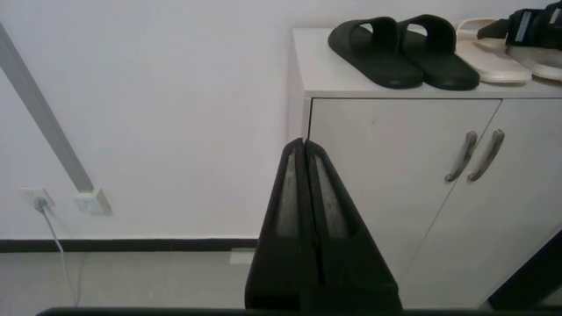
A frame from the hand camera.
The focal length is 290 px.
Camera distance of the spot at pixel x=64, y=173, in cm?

~70.1 centimetres

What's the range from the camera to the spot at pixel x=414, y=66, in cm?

~33.7 centimetres

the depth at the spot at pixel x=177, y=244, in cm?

~88.9 centimetres

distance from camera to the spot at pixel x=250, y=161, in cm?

~69.5 centimetres

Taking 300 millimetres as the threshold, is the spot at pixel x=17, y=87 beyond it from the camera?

Yes

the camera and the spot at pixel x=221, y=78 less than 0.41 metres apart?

No

